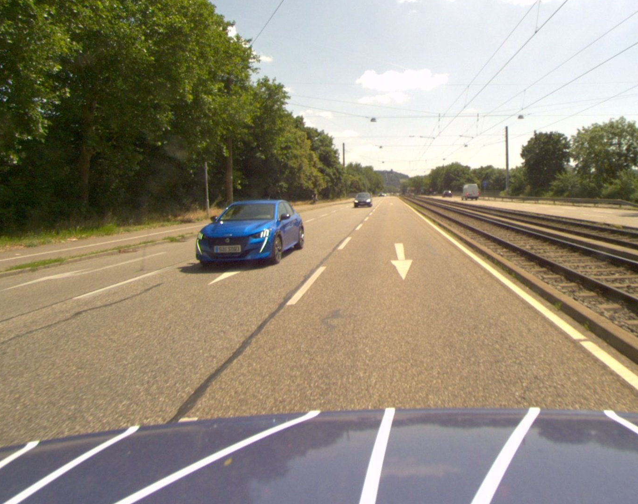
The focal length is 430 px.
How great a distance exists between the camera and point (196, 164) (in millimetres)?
27176

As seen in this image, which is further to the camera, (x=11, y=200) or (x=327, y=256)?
(x=11, y=200)

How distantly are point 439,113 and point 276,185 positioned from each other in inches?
835

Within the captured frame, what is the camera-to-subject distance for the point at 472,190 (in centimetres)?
6624

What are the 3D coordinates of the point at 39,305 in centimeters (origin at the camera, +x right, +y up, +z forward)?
(-442, -80, 801)

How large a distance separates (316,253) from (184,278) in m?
3.94

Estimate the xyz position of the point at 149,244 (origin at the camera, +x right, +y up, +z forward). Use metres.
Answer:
(-5.64, 0.36, 16.09)

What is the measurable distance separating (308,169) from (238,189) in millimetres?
15746

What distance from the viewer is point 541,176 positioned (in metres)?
60.3

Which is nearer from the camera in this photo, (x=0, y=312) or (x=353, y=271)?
(x=0, y=312)

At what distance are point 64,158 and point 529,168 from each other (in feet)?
189

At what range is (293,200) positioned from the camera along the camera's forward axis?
178 ft

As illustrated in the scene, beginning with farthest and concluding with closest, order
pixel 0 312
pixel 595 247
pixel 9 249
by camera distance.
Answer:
1. pixel 9 249
2. pixel 595 247
3. pixel 0 312

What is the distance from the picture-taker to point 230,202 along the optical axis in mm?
33774

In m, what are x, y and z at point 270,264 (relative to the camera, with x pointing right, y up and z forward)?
(-0.95, -0.24, 9.78)

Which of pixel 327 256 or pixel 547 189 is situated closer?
pixel 327 256

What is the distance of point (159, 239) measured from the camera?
1815 cm

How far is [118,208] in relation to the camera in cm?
2607

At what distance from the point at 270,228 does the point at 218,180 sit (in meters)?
25.8

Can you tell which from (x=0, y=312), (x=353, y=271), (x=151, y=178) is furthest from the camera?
(x=151, y=178)

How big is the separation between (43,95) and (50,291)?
1090 centimetres

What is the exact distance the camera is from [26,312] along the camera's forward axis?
24.7ft

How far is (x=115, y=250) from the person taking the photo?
49.1 ft
